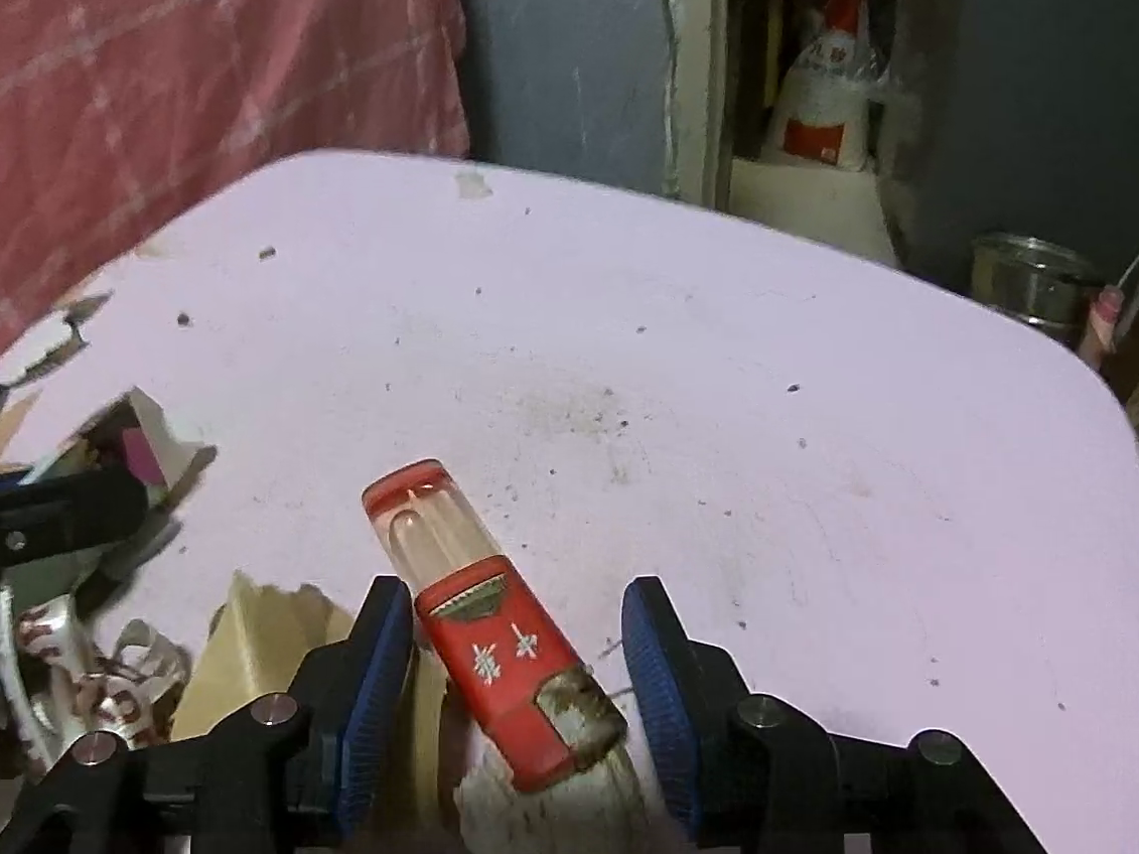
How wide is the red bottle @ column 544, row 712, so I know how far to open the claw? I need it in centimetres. 2.1 centimetres
